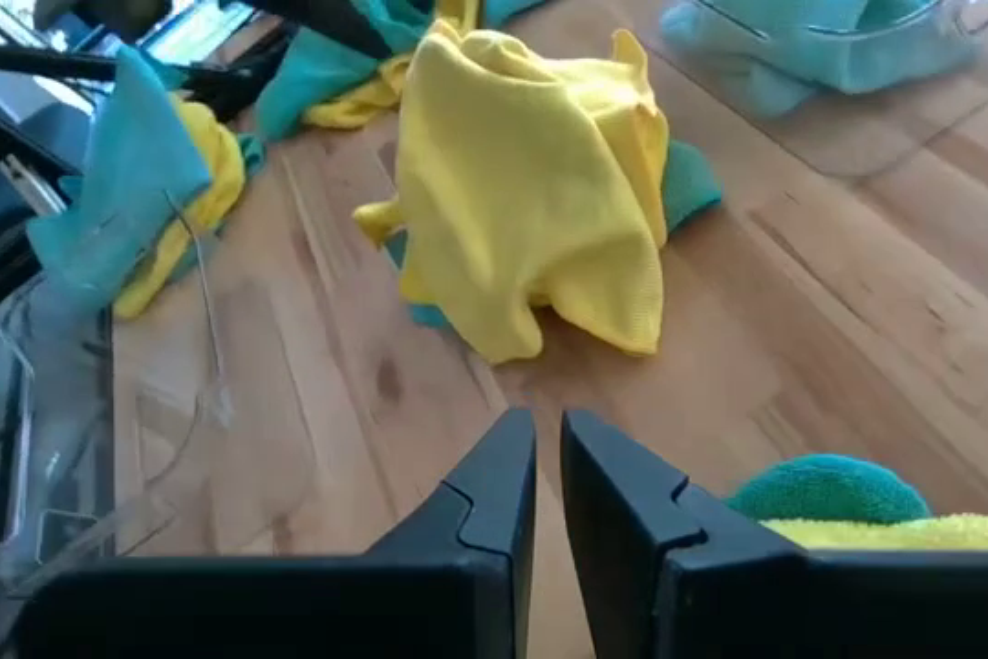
Operator: is the teal towel at x=829, y=487 thinner than 6 cm across
Answer yes or no.
Robot: yes
Operator: Of the teal towel at x=829, y=487 and the yellow microfiber towel at x=533, y=138, which lies nearer to the camera?
Robot: teal towel
